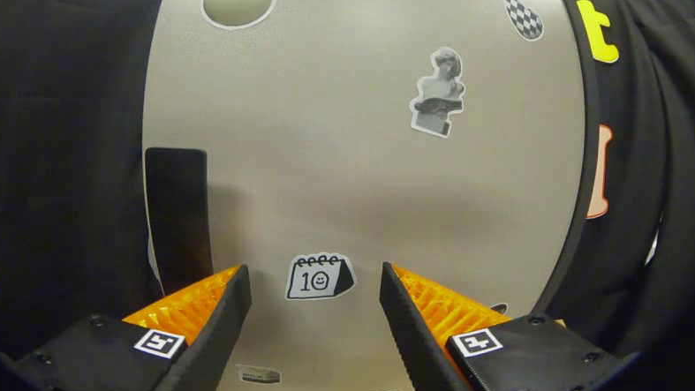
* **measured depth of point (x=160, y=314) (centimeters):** 8.1
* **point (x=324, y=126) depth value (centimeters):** 22.9
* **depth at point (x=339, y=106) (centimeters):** 22.8
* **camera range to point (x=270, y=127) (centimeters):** 21.9
